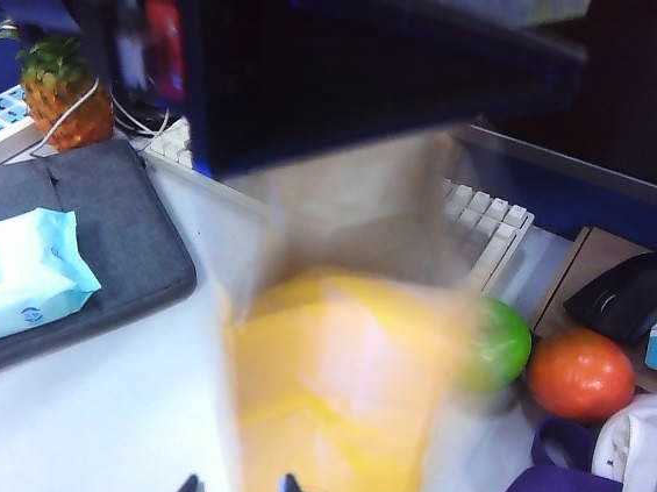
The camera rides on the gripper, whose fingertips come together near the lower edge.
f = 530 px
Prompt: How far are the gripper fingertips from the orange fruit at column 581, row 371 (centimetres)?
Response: 38.4 cm

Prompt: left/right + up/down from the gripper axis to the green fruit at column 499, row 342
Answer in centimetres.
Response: right by 17.1 cm; down by 18.7 cm

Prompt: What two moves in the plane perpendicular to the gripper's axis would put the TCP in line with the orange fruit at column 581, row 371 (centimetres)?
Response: right by 22.3 cm; down by 18.9 cm

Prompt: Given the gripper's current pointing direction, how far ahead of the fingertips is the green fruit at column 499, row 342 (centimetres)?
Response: 28.0 cm

